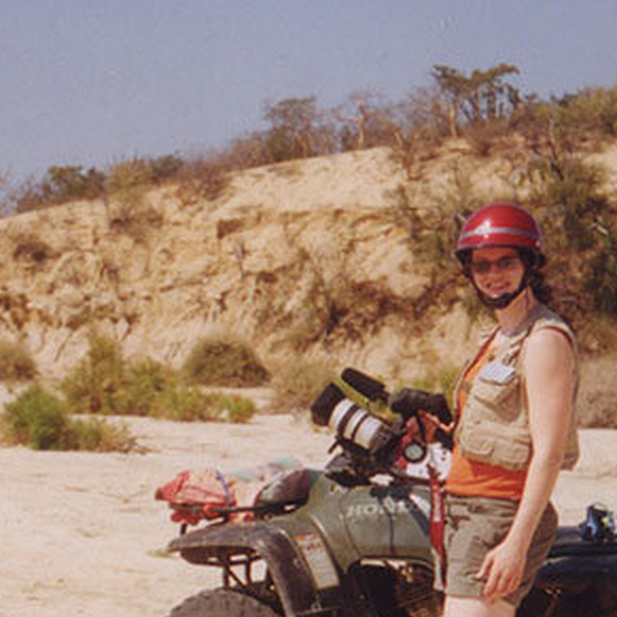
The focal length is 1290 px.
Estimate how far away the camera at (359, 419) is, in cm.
437.9
